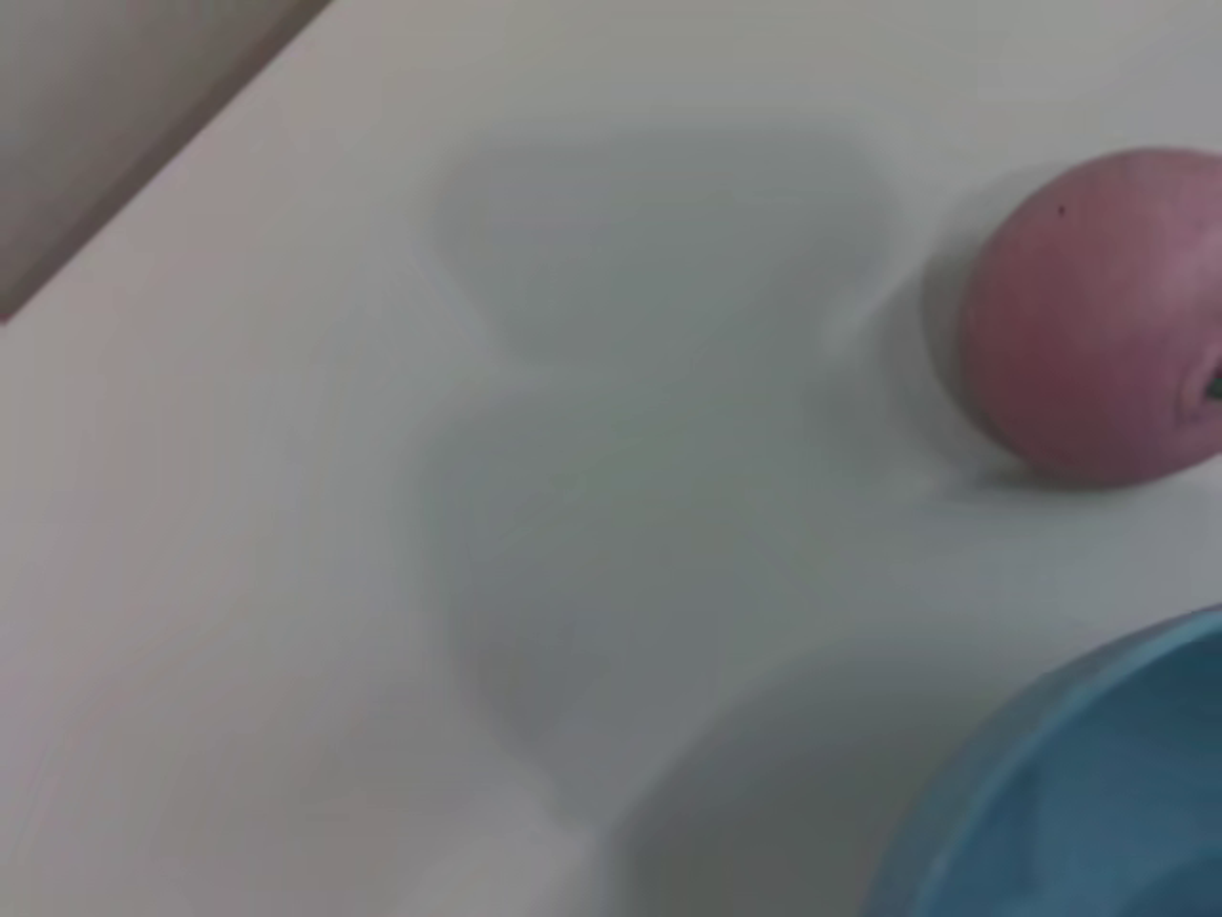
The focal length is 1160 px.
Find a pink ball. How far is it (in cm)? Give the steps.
Pixel: (1093, 316)
Edge pixels: (1088, 163), (1088, 486)
Size in the image = 486 - 163 = 323 px
Actual size ≈ 6.3 cm
Depth = focal length · actual size / size in the image = 1160 · 6.3 / 323 = 22.6 cm
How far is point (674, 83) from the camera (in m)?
0.281
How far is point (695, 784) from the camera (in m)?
0.254
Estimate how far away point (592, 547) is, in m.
0.266
